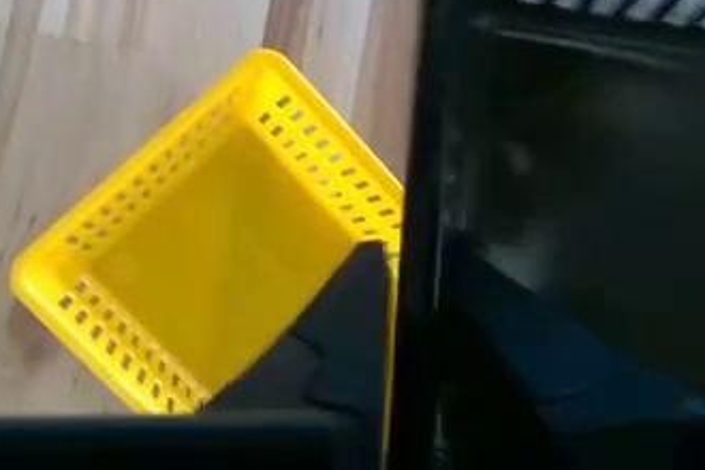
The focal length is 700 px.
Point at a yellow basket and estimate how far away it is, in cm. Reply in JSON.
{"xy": [182, 265], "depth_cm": 27.8}
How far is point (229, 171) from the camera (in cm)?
28.5
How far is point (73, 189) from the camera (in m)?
0.269
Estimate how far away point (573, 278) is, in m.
0.147
